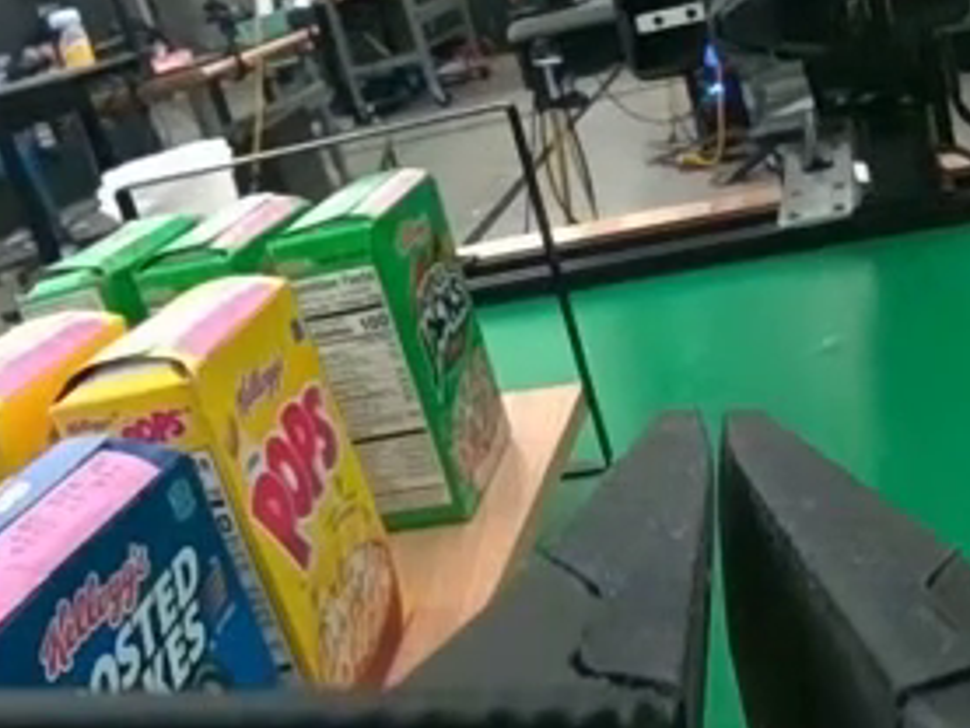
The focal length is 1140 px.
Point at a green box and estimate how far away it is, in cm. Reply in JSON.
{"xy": [362, 253], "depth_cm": 39.7}
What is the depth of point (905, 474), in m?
0.469
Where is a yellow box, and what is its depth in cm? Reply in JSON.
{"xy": [204, 386], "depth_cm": 28.6}
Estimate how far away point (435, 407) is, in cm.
41.9
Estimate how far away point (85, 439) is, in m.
0.231
